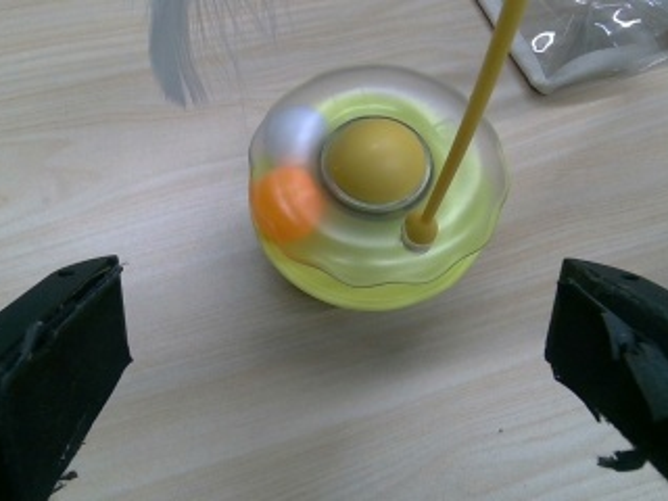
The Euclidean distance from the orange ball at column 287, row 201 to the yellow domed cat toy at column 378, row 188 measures 1.2 inches.
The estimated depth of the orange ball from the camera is 5.9 inches.
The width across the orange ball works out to 0.9 inches.
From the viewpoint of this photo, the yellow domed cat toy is 5.7 inches away.
